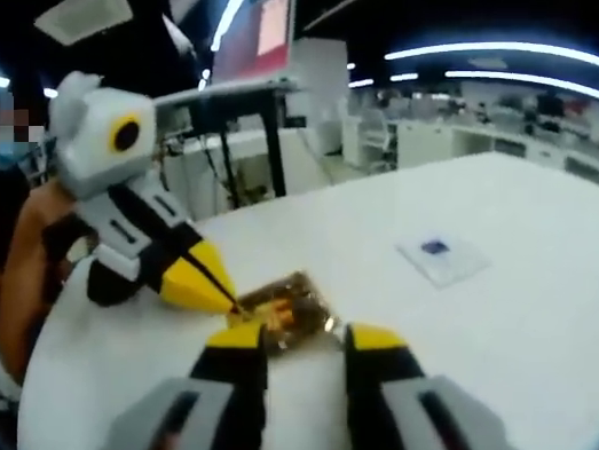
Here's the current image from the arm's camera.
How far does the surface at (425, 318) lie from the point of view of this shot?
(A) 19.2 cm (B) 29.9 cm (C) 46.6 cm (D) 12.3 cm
(D) 12.3 cm
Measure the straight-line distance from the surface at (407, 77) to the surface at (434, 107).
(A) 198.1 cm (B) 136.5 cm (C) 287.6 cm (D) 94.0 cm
(D) 94.0 cm
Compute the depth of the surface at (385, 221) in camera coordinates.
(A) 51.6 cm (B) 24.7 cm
(B) 24.7 cm
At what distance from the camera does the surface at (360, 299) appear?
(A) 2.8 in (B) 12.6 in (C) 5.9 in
(C) 5.9 in
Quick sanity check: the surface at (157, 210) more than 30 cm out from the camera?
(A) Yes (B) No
(B) No
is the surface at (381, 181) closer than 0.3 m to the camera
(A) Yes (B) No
(B) No
